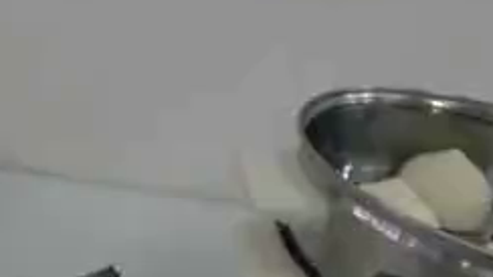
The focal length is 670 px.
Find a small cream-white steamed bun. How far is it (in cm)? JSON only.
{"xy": [445, 178], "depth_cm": 50.7}
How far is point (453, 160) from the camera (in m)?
0.515
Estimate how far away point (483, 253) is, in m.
0.325
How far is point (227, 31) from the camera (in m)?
0.715
